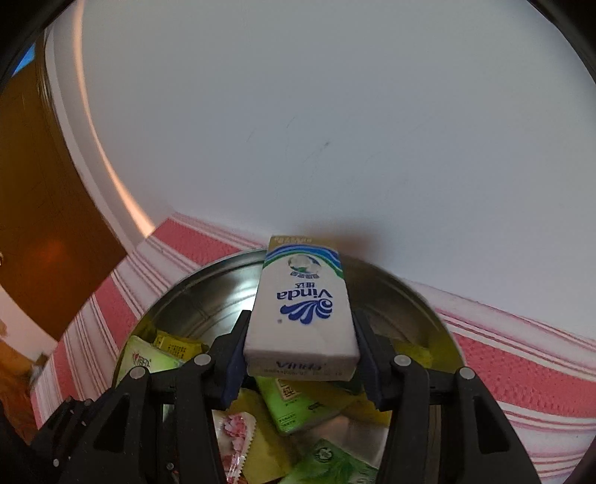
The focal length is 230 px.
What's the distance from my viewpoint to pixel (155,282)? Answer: About 27.8 cm
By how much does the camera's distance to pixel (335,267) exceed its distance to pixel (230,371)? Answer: About 6.9 cm
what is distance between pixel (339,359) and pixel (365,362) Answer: About 1.2 cm
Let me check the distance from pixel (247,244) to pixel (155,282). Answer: About 14.6 cm
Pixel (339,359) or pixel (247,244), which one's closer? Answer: Pixel (339,359)
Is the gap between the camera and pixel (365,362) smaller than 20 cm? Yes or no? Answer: Yes
